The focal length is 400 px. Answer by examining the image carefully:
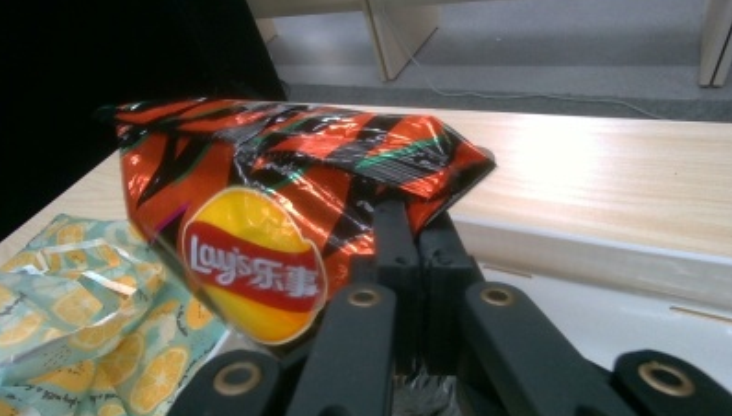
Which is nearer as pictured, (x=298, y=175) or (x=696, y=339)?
(x=298, y=175)

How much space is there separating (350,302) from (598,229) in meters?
0.295

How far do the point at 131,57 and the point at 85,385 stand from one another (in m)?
1.246

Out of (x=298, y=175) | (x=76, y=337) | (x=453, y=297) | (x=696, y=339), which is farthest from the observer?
(x=76, y=337)

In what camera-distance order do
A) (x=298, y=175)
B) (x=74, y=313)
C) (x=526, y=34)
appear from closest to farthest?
1. (x=298, y=175)
2. (x=74, y=313)
3. (x=526, y=34)

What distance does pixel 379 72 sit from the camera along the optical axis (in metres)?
1.812

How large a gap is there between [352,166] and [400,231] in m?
0.035

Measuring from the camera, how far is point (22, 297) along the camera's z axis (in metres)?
0.327

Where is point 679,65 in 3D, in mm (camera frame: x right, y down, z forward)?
(1075, -489, 1348)

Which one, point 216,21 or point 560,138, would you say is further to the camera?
point 216,21

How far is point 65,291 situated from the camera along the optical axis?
359mm

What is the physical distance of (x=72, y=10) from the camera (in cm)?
107.9

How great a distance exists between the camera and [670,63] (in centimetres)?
137.0

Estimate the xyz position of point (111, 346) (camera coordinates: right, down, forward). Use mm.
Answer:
(-199, 109, 312)

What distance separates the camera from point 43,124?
3.478 feet

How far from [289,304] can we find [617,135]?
36.2 cm

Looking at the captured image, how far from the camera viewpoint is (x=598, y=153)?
0.355m

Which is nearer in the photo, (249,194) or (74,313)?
(249,194)

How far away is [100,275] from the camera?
1.295 ft

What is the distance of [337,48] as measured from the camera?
7.138 feet

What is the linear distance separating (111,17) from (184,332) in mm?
1223

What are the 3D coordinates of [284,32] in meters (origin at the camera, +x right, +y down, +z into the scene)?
(-0.527, -1.133, 2.562)

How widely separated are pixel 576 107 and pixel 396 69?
802 millimetres
